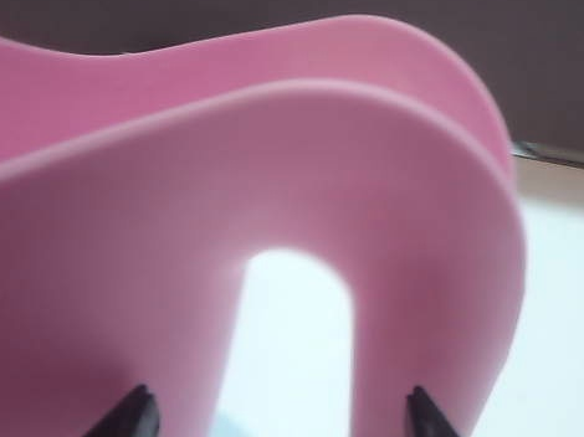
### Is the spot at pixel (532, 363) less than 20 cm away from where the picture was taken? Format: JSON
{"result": false}

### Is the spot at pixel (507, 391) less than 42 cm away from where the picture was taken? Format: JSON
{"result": true}

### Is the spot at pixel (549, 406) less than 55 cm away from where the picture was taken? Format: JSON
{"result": true}

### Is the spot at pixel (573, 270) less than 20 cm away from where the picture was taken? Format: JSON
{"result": false}

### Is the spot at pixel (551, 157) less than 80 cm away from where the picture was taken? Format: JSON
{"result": true}

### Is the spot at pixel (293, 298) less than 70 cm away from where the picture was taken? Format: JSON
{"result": true}

